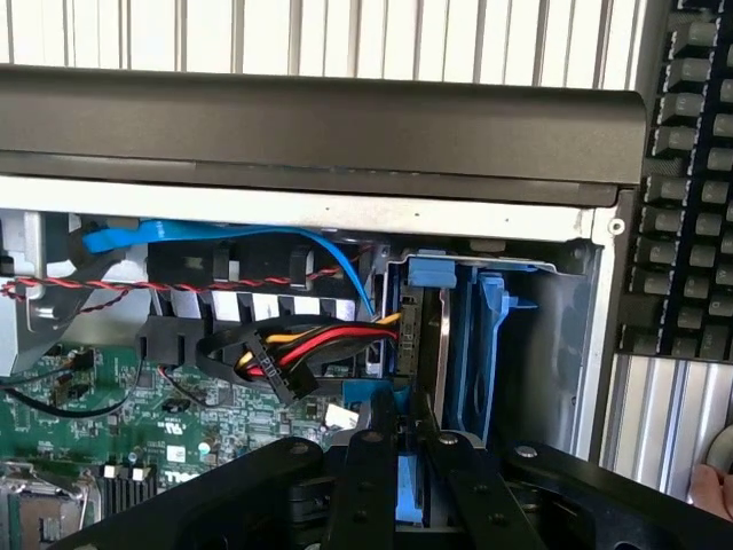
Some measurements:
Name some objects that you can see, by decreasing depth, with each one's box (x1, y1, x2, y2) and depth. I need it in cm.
- green circuit board: [0, 348, 340, 489], 32.5 cm
- black keyboard: [620, 0, 733, 361], 27.8 cm

